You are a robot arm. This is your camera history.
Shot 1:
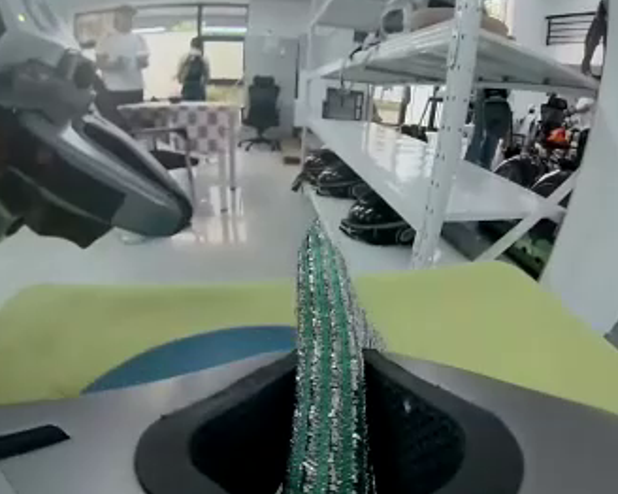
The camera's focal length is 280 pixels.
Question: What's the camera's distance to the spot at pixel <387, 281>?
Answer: 31.9 centimeters

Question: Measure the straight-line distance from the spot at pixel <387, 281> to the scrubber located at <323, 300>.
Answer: 23.1 centimeters

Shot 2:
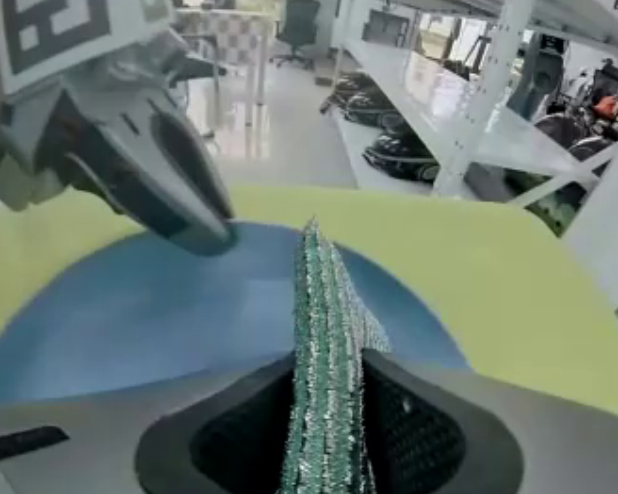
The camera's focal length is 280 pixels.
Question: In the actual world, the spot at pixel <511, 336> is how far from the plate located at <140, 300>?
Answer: 26.6 centimeters

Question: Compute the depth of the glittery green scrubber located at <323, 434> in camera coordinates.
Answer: 7.3 centimeters

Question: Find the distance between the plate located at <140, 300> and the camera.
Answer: 17.6 centimeters

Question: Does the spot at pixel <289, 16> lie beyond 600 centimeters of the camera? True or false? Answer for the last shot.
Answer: false

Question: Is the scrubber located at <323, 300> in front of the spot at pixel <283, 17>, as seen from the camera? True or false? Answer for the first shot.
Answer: true

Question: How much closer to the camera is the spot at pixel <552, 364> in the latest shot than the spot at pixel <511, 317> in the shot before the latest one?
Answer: 9.2 centimeters

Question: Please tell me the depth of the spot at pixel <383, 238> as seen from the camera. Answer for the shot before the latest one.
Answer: 135.6 centimeters

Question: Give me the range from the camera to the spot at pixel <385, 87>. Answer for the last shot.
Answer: 93.8 centimeters

